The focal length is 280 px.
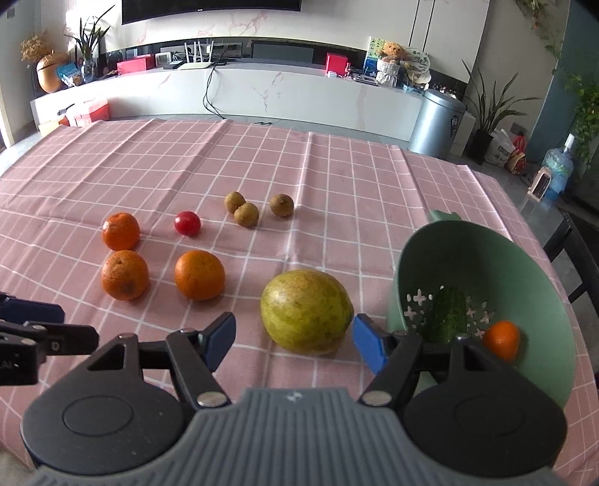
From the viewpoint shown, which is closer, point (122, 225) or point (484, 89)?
point (122, 225)

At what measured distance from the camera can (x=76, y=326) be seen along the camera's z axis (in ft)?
0.41

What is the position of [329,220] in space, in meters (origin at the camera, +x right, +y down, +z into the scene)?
(0.041, -0.038, 0.336)

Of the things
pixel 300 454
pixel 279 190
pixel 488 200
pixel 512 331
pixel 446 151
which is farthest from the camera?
pixel 446 151

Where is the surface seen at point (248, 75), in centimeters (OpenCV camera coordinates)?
(-27.4, -102.6, 138.9)

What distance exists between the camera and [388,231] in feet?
1.10

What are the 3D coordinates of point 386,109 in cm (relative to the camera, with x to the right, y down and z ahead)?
(54.7, -85.9, 147.6)

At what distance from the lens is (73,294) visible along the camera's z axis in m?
0.22

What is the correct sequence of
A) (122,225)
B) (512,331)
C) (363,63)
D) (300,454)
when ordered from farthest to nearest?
(363,63), (122,225), (512,331), (300,454)

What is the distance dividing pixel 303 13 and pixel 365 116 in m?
0.80

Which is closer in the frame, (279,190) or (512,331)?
(512,331)

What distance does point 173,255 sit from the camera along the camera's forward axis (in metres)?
0.27

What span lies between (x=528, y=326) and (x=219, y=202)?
38.8 cm

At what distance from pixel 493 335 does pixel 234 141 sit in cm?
47.4

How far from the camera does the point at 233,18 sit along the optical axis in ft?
4.25

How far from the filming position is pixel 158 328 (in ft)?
0.72

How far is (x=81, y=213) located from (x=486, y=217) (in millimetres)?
625

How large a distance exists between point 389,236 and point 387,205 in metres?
0.07

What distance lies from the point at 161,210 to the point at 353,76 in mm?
1611

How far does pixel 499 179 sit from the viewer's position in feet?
5.02

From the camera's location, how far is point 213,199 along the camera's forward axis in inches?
13.49

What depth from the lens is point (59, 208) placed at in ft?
0.99

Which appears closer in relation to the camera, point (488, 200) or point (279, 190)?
point (279, 190)
